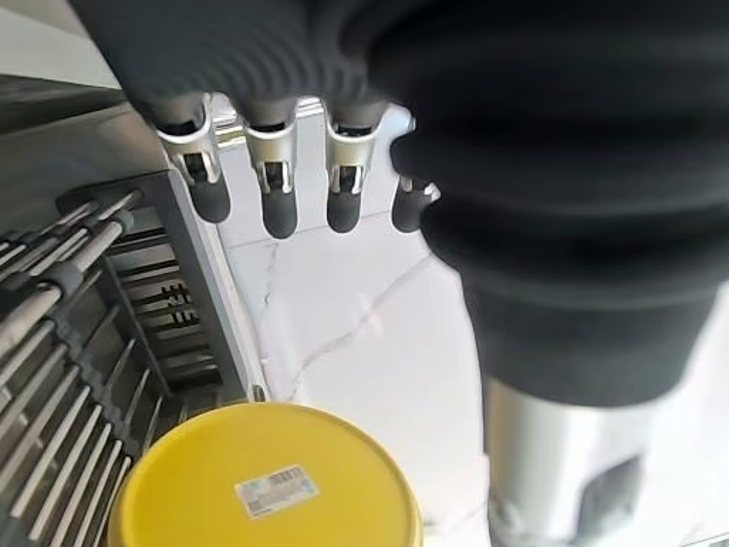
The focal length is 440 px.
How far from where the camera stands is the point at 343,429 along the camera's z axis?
330mm

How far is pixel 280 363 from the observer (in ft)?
1.947

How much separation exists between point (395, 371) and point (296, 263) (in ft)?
0.726

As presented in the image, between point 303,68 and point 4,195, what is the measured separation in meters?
0.347

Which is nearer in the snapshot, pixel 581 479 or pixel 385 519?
pixel 581 479

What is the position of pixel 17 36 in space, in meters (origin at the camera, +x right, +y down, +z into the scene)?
(-0.130, -0.089, 0.169)

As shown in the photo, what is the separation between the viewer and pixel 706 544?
895mm

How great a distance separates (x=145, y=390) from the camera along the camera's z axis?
1.173 feet

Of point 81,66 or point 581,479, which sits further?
point 81,66

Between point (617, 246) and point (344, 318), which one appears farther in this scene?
point (344, 318)

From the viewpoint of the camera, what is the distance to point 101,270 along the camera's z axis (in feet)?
1.123

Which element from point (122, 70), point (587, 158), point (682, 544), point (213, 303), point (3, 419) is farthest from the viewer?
point (682, 544)

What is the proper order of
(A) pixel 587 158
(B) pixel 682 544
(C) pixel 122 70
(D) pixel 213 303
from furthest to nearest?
(B) pixel 682 544
(D) pixel 213 303
(C) pixel 122 70
(A) pixel 587 158

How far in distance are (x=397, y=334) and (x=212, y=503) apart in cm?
39.4

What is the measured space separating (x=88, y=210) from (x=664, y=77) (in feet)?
1.059

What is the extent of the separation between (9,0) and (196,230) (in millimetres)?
202

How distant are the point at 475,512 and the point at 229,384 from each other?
60.5cm

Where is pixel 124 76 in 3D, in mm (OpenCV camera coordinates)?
(-43, -35, 81)

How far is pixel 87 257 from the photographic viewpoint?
197mm

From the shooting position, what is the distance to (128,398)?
1.084 feet

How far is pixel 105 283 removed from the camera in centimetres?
34.6

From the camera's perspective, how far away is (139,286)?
0.359 metres

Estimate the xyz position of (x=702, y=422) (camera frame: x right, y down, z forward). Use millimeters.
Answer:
(560, 249, 735)
